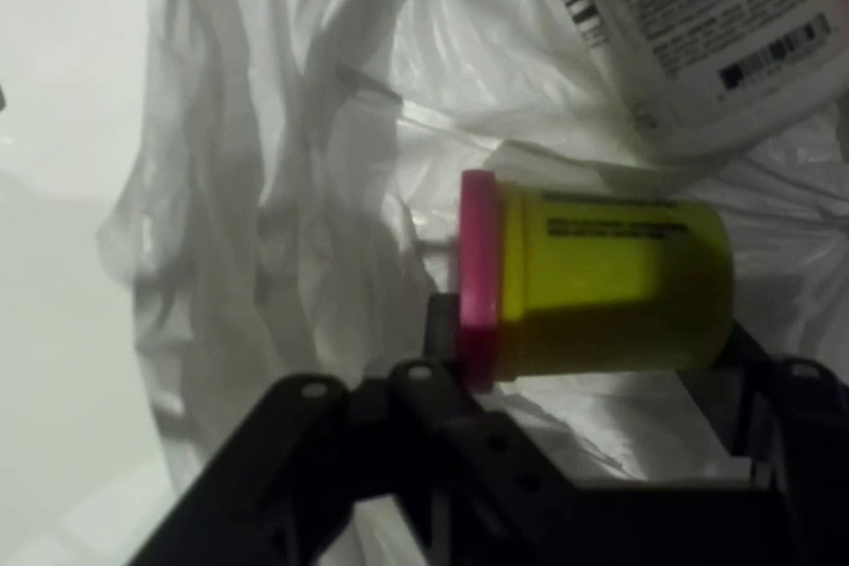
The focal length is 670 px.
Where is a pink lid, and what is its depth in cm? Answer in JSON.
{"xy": [481, 229], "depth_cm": 13.6}
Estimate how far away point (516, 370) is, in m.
0.139
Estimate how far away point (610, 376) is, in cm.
19.0
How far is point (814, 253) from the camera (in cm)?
17.0
